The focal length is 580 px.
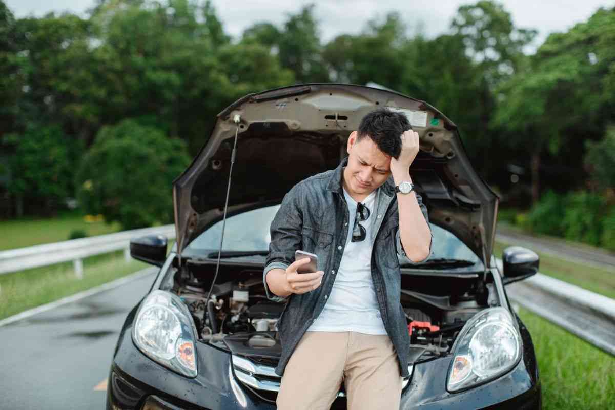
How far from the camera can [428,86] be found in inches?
1869

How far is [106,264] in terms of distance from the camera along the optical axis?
12.3 meters

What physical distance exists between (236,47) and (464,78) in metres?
16.9

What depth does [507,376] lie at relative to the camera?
107 inches

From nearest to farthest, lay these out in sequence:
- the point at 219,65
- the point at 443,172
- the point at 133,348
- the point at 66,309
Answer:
the point at 133,348, the point at 443,172, the point at 66,309, the point at 219,65

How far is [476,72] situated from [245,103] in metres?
42.1

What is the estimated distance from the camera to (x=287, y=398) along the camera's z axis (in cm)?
228

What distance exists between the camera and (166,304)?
3.12 metres

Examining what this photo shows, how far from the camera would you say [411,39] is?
71688mm

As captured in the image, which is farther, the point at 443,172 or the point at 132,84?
the point at 132,84

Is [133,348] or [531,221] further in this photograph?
[531,221]

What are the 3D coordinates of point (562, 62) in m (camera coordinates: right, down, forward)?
(9.75, -5.46, 22.36)

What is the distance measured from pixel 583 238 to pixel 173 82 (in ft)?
81.4

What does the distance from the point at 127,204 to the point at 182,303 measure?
18693mm

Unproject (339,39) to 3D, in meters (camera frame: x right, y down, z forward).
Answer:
(3.27, -17.16, 60.72)

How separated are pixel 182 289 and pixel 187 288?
5 cm

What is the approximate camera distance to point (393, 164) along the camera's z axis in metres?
2.31

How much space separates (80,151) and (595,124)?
34998 millimetres

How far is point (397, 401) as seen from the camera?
7.58ft

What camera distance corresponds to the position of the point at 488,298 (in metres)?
3.54

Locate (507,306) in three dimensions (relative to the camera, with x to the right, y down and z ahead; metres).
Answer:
(1.12, 0.57, 3.28)

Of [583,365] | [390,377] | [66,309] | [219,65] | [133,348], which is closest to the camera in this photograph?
[390,377]

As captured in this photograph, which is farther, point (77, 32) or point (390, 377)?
point (77, 32)
